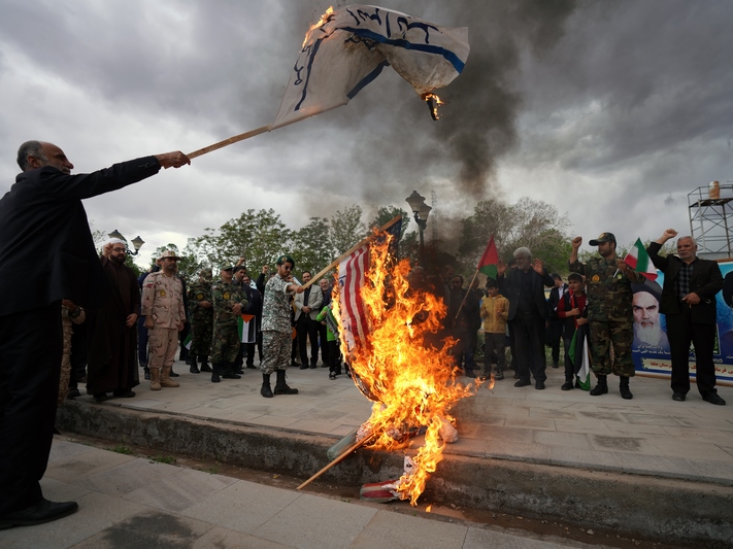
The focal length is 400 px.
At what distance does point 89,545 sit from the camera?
2.31 metres

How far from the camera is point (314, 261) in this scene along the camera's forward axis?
26.0 meters

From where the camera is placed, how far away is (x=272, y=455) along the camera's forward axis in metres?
3.77

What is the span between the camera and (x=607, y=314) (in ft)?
17.9

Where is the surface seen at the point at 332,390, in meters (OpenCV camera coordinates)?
(-0.51, 1.76, 6.15)

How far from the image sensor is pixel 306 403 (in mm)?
5186

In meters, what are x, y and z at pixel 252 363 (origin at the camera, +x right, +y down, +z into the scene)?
(-2.63, 2.05, 9.44)

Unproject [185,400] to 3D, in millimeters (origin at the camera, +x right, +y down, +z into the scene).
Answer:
(-2361, 1642, 5368)

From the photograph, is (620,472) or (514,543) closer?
(514,543)

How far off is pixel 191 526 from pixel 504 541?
74.1 inches

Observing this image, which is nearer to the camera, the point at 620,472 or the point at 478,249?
the point at 620,472

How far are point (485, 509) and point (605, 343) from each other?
358 centimetres

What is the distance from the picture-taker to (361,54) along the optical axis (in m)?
4.12

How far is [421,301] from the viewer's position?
15.9 ft

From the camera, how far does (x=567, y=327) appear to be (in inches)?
277

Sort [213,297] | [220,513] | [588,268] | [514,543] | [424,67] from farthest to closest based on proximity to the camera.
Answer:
[213,297], [588,268], [424,67], [220,513], [514,543]

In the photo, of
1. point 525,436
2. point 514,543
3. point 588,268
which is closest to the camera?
point 514,543

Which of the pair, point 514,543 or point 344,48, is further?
point 344,48

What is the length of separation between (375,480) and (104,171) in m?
3.05

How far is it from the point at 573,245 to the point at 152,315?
21.4 feet

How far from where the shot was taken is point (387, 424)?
3.40 m

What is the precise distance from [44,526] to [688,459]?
14.1 feet

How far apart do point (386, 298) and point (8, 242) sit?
3256mm
